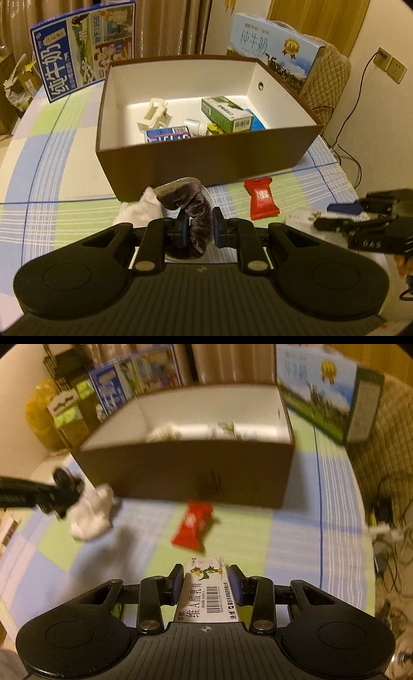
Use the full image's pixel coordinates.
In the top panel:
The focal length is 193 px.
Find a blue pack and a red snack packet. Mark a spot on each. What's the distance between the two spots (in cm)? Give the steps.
Blue pack: at (168, 135), depth ≈ 32.5 cm
Red snack packet: at (262, 199), depth ≈ 28.8 cm
Difference in the image plane ≈ 18.5 cm
Depth difference = 32.5 - 28.8 = 3.7 cm
Total distance = √(difference in the image plane² + depth difference²) = √(18.5² + 3.7²) = 18.9 cm
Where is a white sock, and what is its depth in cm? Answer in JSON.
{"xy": [140, 209], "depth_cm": 21.9}
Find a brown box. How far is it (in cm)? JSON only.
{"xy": [206, 155], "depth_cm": 24.0}
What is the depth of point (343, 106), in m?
0.744
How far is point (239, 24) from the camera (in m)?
0.466
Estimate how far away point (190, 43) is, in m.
1.197
